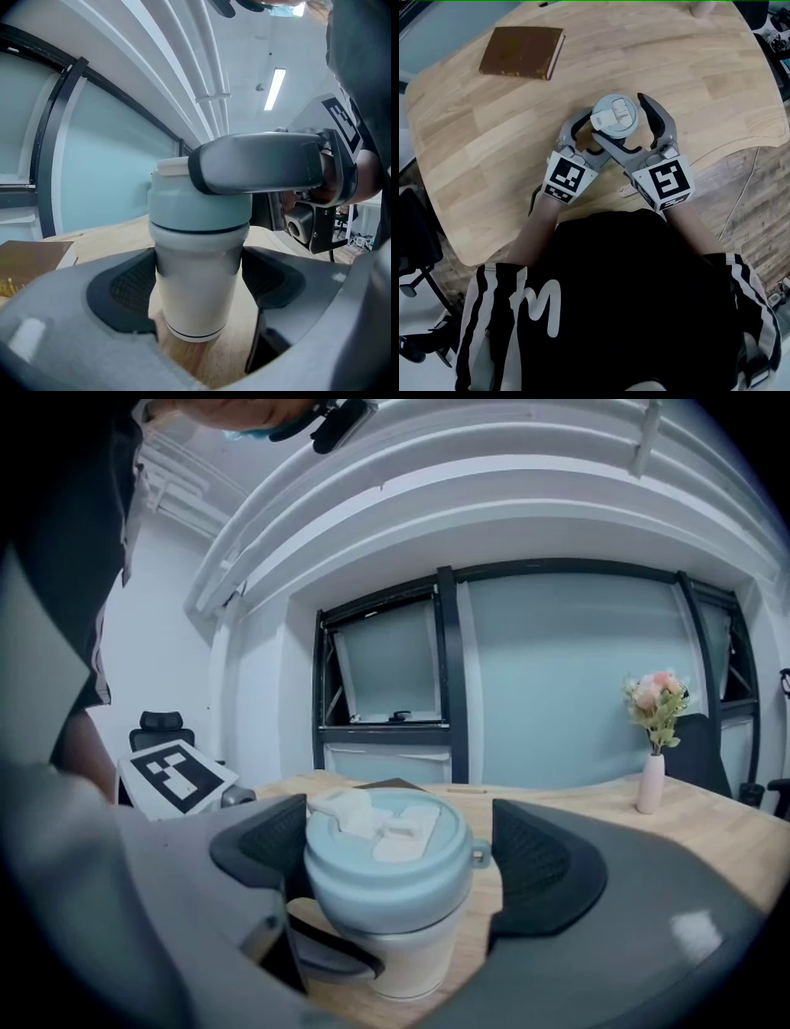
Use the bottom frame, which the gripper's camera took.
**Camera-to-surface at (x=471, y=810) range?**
42.2 cm.

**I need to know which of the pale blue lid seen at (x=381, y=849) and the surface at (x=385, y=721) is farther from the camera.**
The surface at (x=385, y=721).

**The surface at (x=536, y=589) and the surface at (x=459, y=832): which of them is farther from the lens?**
The surface at (x=536, y=589).

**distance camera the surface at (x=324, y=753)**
124.8 cm.

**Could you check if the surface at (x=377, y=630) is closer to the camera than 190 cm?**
Yes.

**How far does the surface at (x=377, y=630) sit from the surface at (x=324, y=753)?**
93.2 cm.

